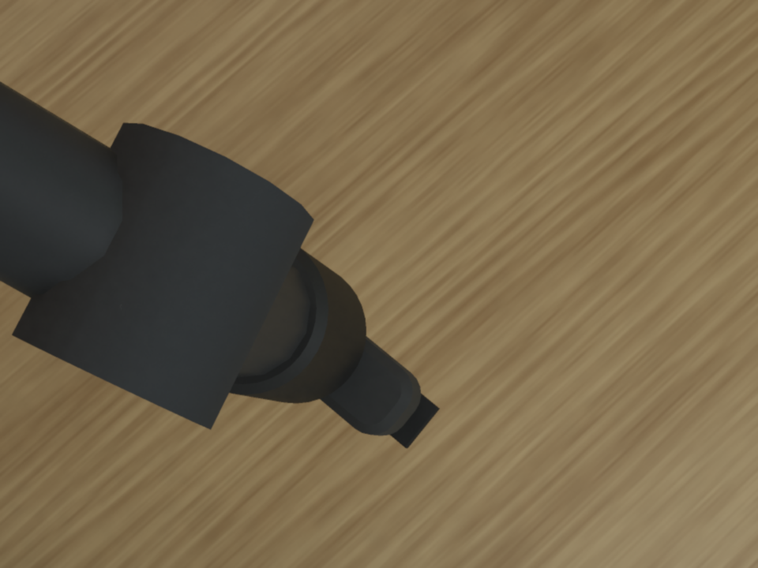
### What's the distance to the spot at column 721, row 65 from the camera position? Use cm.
70.1 cm.

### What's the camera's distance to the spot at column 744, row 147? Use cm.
69.3 cm.

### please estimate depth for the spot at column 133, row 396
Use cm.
66.9 cm.

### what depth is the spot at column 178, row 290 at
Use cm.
27.9 cm.

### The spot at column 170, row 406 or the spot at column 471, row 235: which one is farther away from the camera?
The spot at column 471, row 235.

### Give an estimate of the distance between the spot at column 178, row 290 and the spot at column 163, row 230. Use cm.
1.4 cm.

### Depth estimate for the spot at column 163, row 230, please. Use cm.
27.9 cm.

